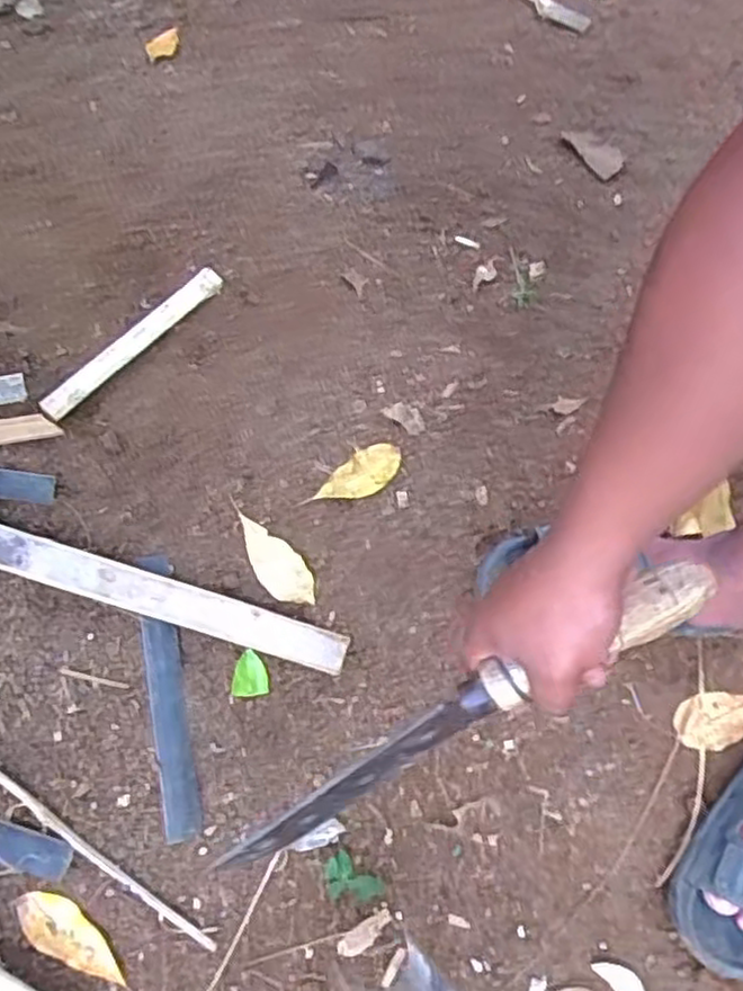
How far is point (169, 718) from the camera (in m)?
0.704
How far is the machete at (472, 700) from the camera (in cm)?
50.4
